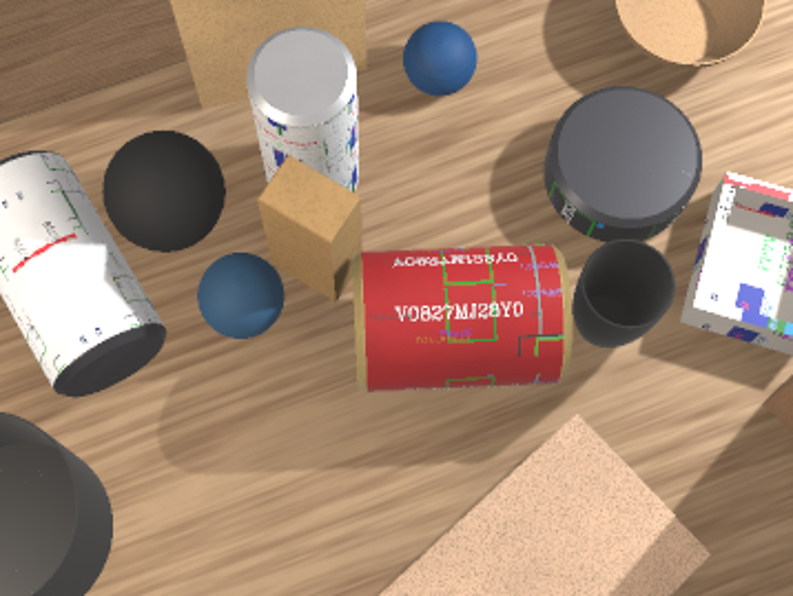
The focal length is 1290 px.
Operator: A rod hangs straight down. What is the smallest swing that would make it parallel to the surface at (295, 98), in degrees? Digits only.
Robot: 90
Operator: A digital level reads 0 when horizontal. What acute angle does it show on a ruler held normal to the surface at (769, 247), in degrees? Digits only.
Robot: 90
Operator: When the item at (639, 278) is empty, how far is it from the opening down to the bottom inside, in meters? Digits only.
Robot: 0.071
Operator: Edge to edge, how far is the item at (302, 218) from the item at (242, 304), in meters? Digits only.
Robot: 0.006
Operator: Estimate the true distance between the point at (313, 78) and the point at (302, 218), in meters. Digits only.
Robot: 0.067
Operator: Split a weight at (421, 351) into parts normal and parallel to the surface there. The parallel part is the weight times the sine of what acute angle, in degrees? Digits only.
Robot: 42
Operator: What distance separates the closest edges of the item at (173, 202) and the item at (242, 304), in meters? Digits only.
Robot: 0.015
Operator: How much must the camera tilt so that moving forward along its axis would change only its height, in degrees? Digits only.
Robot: 16
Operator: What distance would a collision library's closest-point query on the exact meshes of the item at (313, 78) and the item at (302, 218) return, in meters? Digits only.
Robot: 0.004
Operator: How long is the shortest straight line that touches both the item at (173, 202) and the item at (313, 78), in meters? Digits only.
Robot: 0.023
